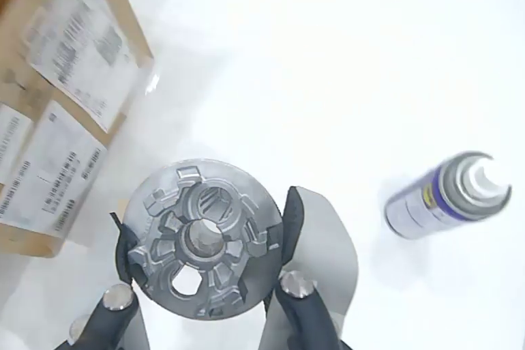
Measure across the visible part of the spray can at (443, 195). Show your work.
True span ~ 3.9 cm
Edge pixels: (431, 170), (459, 226)
Span in the image = sqrt((459 - 431)**2 + (226 - 170)**2) = 63 px
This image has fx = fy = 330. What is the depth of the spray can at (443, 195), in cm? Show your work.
Depth = focal length * true span / span in the image = 330 * 3.9 / 63 = 20.4 cm
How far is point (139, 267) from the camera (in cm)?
11.8
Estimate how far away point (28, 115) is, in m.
0.226
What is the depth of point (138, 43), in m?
0.315
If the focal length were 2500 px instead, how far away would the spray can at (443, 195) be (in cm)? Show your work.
Depth = focal length * true span / span in the image = 2500 * 3.9 / 63 = 154.8 cm
